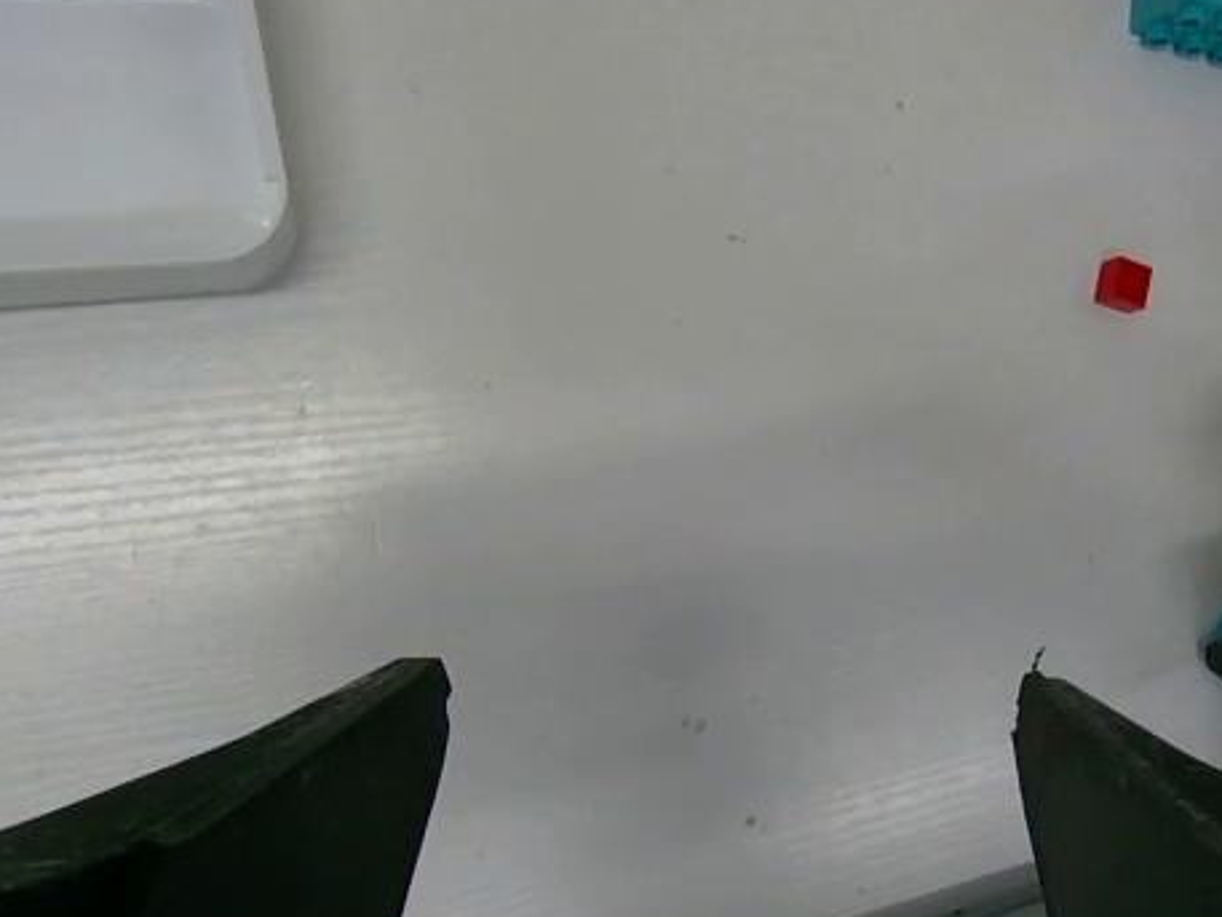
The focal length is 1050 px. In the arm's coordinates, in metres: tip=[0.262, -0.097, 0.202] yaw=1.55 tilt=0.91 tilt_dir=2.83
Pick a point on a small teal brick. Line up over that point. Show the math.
Small teal brick: pixel (1215, 4)
Where the gripper would land: (538, 613)
Gap right in the picture ≈ 0.228 m
Gap up in the picture ≈ 0.214 m
Picture right, in the arm's axes = (cos(yaw), sin(yaw)) = (cos(1.55), sin(1.55)) = (0.021, 1.000)
Picture up, in the arm's axes = (-sin(yaw), cos(yaw)) = (-1.000, 0.021)
Move = gap right · picture right + gap up · picture up = 0.228 · (0.021, 1.000) + 0.214 · (-1.000, 0.021) = (-0.209, 0.232) m
New position = tip + move = (0.262, -0.097) + (-0.209, 0.232) = (0.053, 0.135) m
Distance to move = √((-0.209)² + 0.232²) = 0.312 m
Lined up before the move (within 0.02 m)? 0.312 ≥ 0.02, so no
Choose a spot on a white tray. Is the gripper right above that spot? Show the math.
White tray: pixel (92, 124)
Where the gripper would land: (538, 613)
Gap right in the picture ≈ -0.120 m
Gap up in the picture ≈ 0.133 m
Picture right, in the arm's axes = (cos(yaw), sin(yaw)) = (cos(1.55), sin(1.55)) = (0.021, 1.000)
Picture up, in the arm's axes = (-sin(yaw), cos(yaw)) = (-1.000, 0.021)
Move = gap right · picture right + gap up · picture up = -0.120 · (0.021, 1.000) + 0.133 · (-1.000, 0.021) = (-0.136, -0.117) m
New position = tip + move = (0.262, -0.097) + (-0.136, -0.117) = (0.126, -0.214) m
Distance to move = √((-0.136)² + (-0.117)²) = 0.179 m
Lined up (within 0.02 m)? 0.179 ≥ 0.02, so no
